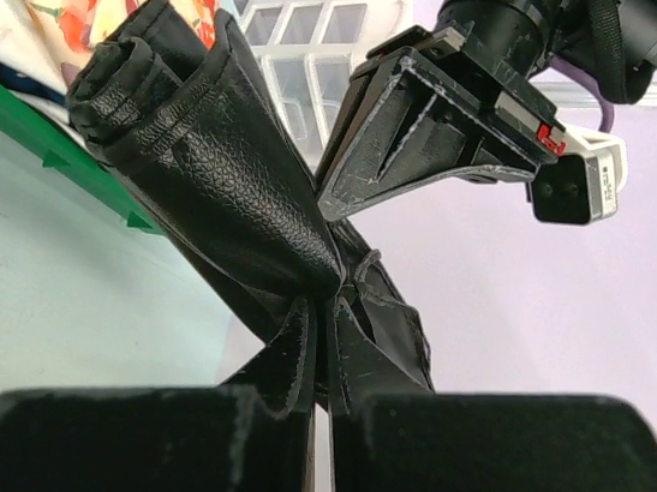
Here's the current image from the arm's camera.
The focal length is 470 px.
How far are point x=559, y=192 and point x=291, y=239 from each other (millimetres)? 216 mm
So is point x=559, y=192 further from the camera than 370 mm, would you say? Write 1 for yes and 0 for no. 0
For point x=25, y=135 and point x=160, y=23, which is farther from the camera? point x=25, y=135
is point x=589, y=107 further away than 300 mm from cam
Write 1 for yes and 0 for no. 1
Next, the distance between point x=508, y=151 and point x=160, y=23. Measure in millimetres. 190 mm
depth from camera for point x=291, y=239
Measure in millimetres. 122 mm
